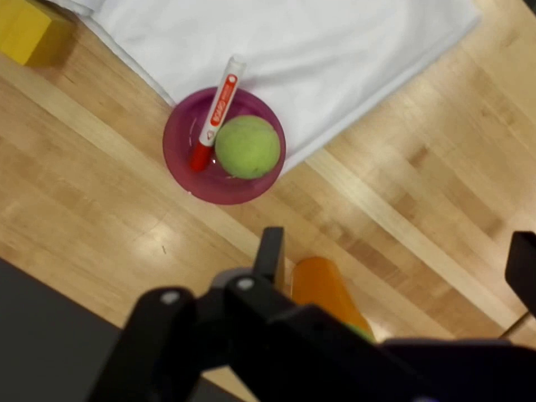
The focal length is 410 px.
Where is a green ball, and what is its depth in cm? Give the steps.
Pixel: (247, 147)
Edge pixels: (215, 147), (280, 147)
Size in the image = 280 - 215 = 65 px
Real size ≈ 6.4 cm
Depth = focal length × real size / size in the image = 410 × 6.4 / 65 = 40.4 cm
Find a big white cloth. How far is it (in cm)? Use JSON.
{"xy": [331, 52], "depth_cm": 43.2}
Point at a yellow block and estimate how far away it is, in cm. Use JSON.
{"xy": [19, 25], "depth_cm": 35.3}
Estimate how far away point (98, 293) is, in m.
0.478
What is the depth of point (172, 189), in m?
0.452
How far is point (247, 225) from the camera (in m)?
0.474
